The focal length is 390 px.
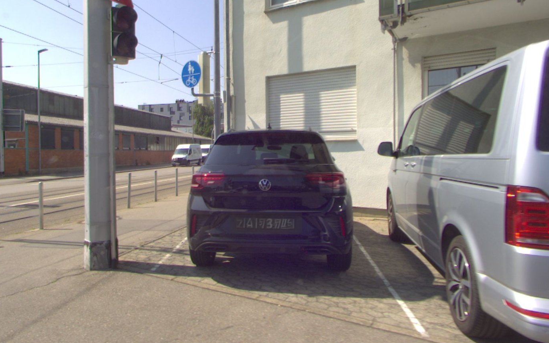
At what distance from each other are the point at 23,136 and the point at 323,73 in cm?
2782

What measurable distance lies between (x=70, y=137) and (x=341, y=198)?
112ft

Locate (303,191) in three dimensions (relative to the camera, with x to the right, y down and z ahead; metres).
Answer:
(0.27, 0.18, 3.75)

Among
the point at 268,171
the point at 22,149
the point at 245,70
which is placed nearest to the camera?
the point at 268,171

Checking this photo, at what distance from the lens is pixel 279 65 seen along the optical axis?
844 cm

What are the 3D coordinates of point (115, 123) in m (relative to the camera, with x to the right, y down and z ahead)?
(-1.85, -0.54, 4.38)

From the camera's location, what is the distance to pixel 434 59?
7.21m

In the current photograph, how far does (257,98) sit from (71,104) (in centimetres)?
3977

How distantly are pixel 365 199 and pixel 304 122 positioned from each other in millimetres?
1995

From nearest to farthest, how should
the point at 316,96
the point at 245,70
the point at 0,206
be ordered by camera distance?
the point at 316,96 → the point at 245,70 → the point at 0,206

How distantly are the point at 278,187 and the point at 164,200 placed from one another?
28.1 feet

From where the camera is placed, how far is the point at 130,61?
14.2 feet

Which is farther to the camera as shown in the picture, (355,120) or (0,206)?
(0,206)

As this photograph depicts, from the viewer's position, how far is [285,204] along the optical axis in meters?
3.74

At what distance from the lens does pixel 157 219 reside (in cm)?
793

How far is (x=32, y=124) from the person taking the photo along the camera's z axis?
2808cm

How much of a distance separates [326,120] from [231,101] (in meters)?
2.29

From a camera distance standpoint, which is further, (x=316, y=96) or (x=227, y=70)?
(x=227, y=70)

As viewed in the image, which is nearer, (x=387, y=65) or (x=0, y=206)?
(x=387, y=65)

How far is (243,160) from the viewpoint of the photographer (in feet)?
13.2

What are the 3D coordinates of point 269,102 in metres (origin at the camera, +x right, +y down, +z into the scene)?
(-0.11, -1.49, 8.73)

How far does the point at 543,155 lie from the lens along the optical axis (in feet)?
7.21

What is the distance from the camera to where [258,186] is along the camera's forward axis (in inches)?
146
